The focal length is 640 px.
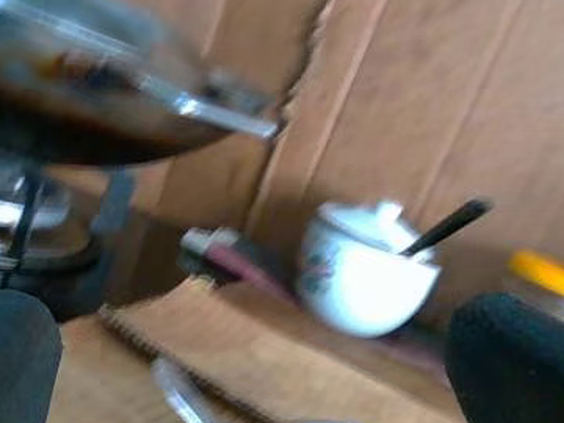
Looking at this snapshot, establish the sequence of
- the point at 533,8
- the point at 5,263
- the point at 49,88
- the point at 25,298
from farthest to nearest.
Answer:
the point at 533,8
the point at 5,263
the point at 49,88
the point at 25,298

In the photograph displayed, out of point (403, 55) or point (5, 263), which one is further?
point (403, 55)

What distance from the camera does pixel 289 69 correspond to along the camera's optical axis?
658 millimetres

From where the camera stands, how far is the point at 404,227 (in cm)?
55.5

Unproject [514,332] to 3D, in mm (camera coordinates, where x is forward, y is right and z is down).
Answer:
(88, 31, 16)

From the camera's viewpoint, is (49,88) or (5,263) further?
(5,263)

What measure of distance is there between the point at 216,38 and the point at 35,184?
35.3cm

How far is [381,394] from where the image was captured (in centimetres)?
41.8

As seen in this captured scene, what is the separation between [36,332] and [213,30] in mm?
634

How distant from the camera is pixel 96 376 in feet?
0.983

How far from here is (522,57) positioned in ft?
1.911

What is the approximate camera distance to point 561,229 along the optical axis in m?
0.575

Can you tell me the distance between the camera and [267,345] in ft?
1.367

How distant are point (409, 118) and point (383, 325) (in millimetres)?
199

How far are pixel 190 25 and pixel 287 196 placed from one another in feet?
0.690

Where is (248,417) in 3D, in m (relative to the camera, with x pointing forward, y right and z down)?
(0.325, -0.018, 0.107)

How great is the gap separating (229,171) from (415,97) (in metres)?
0.197

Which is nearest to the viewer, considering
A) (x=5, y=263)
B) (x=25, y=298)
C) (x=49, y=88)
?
(x=25, y=298)

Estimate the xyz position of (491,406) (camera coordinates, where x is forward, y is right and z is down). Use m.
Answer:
(0.091, 0.029, 0.027)

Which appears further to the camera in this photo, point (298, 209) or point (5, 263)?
point (298, 209)

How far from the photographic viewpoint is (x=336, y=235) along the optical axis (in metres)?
0.520

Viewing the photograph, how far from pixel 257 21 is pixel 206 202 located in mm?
193

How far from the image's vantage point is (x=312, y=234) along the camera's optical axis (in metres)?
0.542
